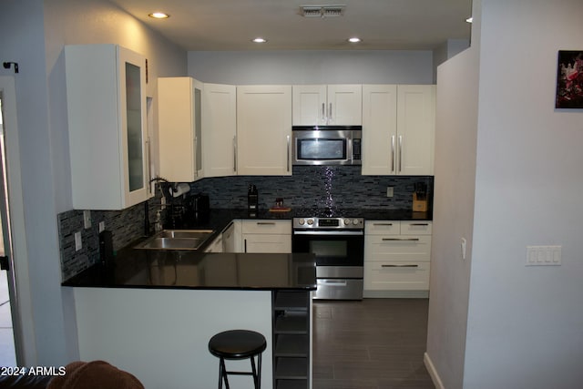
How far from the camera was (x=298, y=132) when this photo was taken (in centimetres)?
506

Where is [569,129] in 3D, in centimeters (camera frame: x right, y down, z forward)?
(150, -35, 254)

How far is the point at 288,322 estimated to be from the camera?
113 inches

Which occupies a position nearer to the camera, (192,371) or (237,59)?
(192,371)

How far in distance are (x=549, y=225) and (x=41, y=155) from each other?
286cm

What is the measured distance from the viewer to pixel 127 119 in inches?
115

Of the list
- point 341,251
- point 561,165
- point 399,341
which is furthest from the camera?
point 341,251

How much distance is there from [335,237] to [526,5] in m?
2.92

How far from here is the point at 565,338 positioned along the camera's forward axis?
270 cm

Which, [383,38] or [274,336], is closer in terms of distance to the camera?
[274,336]

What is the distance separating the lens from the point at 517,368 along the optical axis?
2.72 meters

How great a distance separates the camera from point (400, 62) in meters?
5.29

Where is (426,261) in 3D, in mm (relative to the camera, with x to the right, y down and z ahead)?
(1429, 703, 4965)

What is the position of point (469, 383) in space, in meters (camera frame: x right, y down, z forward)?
(1.03, 1.10, 2.73)

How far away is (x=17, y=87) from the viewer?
262cm

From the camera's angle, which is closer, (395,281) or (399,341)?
(399,341)

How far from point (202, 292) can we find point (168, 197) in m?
2.19

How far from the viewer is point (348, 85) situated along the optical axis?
4996 mm

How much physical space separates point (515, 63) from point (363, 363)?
7.81 feet

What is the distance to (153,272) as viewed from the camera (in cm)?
303

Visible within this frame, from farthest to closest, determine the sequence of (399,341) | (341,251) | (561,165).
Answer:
(341,251) → (399,341) → (561,165)

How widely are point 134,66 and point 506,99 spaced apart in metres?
2.23

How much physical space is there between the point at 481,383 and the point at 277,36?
11.2 feet
